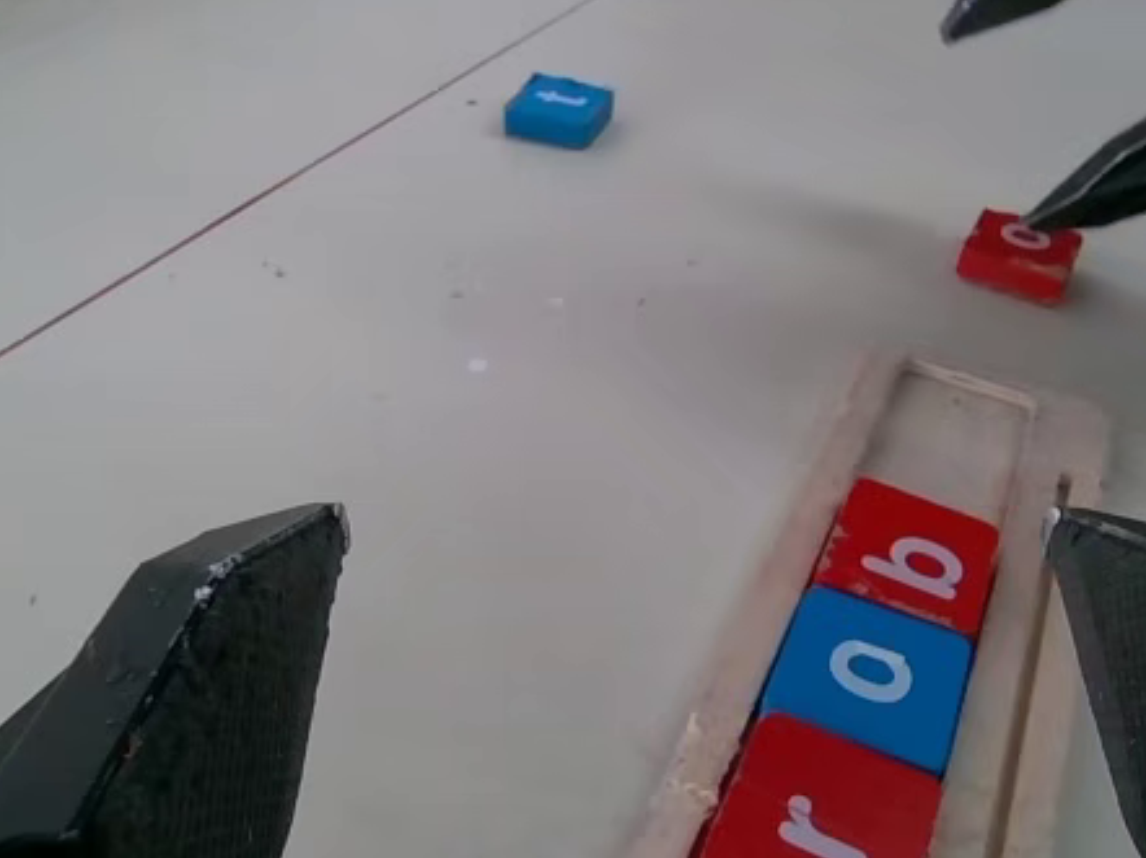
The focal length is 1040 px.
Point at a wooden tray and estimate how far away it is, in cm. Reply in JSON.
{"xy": [986, 449], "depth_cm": 22.9}
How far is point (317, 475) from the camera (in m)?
0.205
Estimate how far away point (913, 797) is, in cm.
15.5
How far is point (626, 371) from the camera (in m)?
0.241
